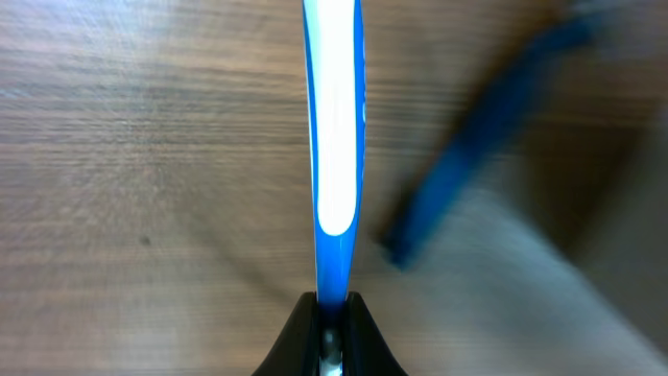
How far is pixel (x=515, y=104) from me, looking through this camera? From the viewpoint of this photo, pixel (x=515, y=104) is 116mm away.
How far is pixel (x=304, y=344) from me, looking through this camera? From where the picture was taken, pixel (x=304, y=344) is about 64mm away.
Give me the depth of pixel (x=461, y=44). The distance between the lens and pixel (x=461, y=44) is 104mm.
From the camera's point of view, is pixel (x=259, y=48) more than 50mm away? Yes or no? Yes.
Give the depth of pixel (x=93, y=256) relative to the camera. Pixel (x=93, y=256) sits 132mm from the camera.
